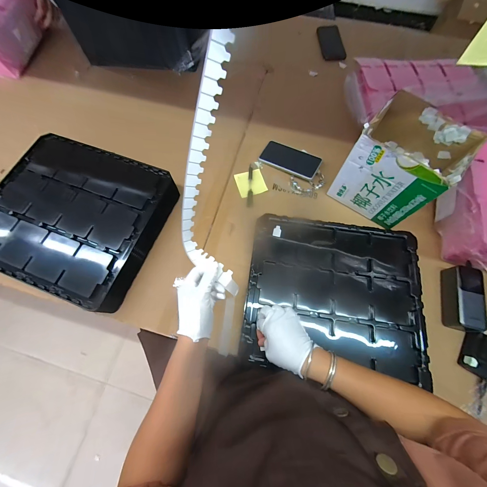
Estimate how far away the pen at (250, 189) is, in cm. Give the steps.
Edge pixels: (251, 164), (249, 207)
Real span across the line of sight ≈ 11.9 cm
Span in the image = √((251 - 249)² + (207 - 164)²) = 43 px
Focal length ≈ 230 px
Distance from the camera = focal length · real span / span in the image = 230 · 11.9 / 43 = 63.7 cm
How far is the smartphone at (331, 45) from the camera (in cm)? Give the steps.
Edge pixels: (325, 25), (336, 61)
Real span across the line of sight ≈ 13.5 cm
Span in the image = √((336 - 325)² + (61 - 25)²) = 38 px
Distance from the camera = focal length · real span / span in the image = 230 · 13.5 / 38 = 81.7 cm
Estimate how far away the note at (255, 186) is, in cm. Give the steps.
Edge pixels: (236, 187), (264, 179)
Real span across the line of sight ≈ 7.8 cm
Span in the image = √((264 - 236)² + (187 - 179)²) = 29 px
Distance from the camera = focal length · real span / span in the image = 230 · 7.8 / 29 = 61.9 cm
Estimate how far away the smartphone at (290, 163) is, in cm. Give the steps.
Edge pixels: (263, 150), (317, 171)
Real span across the line of sight ≈ 16.5 cm
Span in the image = √((317 - 263)² + (171 - 150)²) = 58 px
Distance from the camera = focal length · real span / span in the image = 230 · 16.5 / 58 = 65.4 cm
